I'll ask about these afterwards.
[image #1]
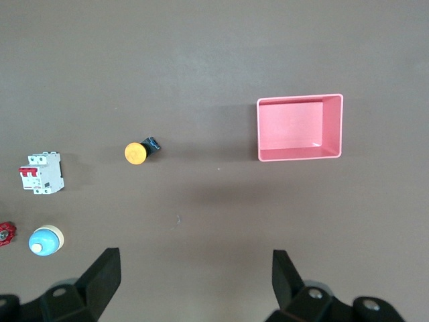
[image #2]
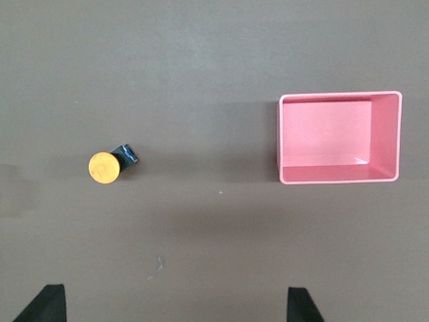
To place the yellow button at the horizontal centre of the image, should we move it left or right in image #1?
right
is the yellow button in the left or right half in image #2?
left
